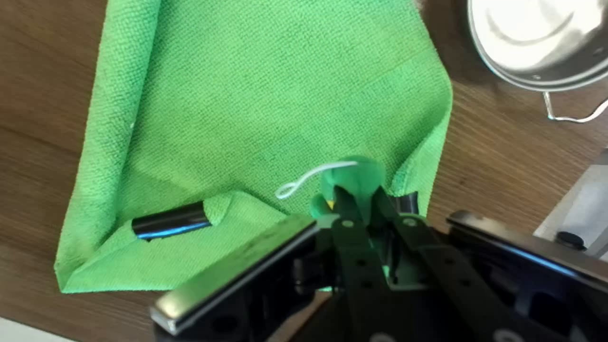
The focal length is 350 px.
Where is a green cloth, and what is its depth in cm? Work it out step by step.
Location: (252, 89)
Endpoints: (83, 146), (441, 146)
Span in the image = 441 − 83 = 358 px
Physical span ≈ 21.5 cm
Depth = focal length × physical span / span in the image = 350 × 21.5 / 358 = 21.0 cm
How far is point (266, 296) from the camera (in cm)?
9.5
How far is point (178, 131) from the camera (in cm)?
21.9
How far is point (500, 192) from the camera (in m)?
0.238
